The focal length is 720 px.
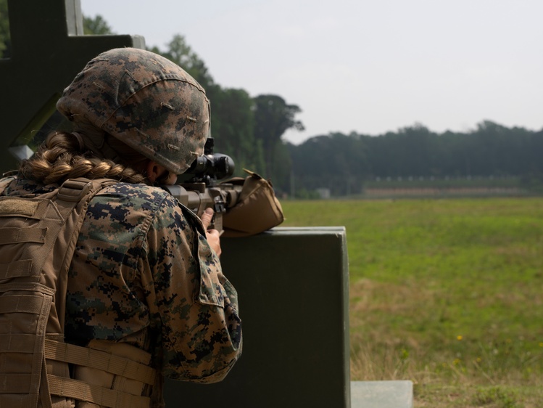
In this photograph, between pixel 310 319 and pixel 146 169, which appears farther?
pixel 310 319

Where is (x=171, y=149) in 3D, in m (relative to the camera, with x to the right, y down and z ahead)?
(-0.33, -0.18, 2.38)

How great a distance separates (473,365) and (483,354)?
6.63 ft

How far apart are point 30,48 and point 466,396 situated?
145 inches

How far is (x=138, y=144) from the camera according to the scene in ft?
7.57

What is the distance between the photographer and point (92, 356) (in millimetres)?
2064

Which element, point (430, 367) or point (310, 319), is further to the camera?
point (430, 367)

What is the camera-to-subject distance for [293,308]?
3.78 meters

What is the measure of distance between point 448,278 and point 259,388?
22.4 metres

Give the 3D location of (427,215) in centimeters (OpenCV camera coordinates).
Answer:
(1239, 89, 5712)

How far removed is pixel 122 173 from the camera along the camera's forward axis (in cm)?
225

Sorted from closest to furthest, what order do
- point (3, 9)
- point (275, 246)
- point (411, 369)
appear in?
point (275, 246)
point (411, 369)
point (3, 9)

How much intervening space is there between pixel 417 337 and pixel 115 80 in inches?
531

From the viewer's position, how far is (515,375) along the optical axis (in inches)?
241

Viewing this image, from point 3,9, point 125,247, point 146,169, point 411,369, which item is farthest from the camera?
point 3,9

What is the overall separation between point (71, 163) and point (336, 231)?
6.19ft

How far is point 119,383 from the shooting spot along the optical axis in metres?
2.14

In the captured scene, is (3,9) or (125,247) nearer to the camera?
(125,247)

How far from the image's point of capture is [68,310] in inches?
80.3

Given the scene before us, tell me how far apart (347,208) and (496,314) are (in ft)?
172

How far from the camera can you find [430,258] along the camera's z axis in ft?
101

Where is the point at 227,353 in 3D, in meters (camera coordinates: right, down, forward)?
(-0.14, 0.47, 2.29)

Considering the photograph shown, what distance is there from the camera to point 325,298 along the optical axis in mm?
3743
